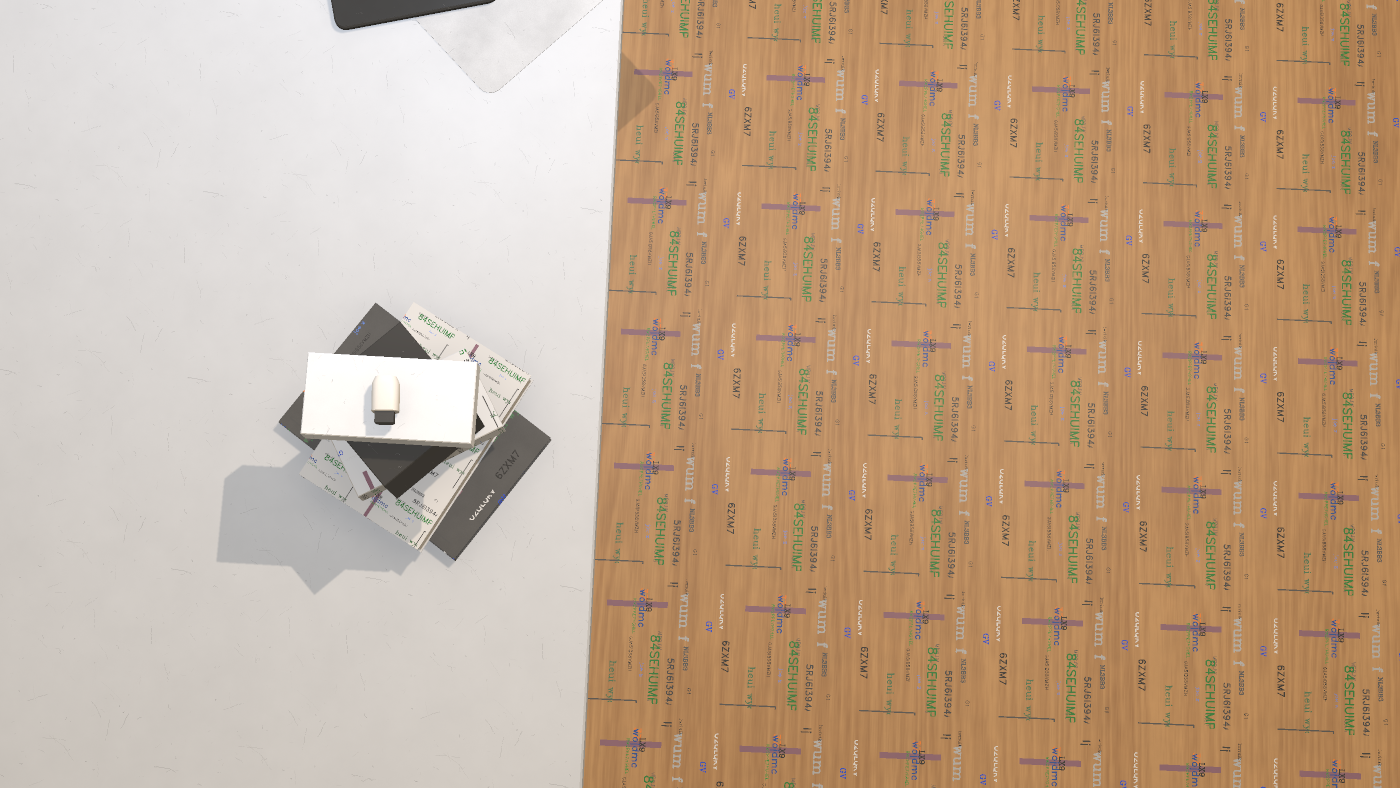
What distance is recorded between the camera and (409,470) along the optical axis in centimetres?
187.0

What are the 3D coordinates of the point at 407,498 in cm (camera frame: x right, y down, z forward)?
(-26.5, 9.5, 196.5)

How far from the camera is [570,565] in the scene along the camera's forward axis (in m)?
1.994

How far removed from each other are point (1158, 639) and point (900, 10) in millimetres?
889

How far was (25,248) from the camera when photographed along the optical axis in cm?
204.4

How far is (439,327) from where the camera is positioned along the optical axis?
199.2 cm

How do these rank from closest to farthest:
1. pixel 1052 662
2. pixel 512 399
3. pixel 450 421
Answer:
pixel 450 421
pixel 512 399
pixel 1052 662

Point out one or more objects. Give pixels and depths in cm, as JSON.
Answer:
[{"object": "box", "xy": [423, 400], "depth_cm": 183.7}]

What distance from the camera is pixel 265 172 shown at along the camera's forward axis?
2.057m

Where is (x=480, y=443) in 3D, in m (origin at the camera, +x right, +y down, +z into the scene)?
(-0.199, 0.045, 1.971)

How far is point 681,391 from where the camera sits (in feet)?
9.185

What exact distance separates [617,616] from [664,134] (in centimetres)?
63.5

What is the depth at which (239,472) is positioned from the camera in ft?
6.589

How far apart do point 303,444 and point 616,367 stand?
837 millimetres

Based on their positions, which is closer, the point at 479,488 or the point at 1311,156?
the point at 479,488

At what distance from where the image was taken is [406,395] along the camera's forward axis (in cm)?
183.8

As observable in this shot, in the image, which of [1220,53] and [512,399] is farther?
[1220,53]

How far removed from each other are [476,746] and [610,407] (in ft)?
2.910
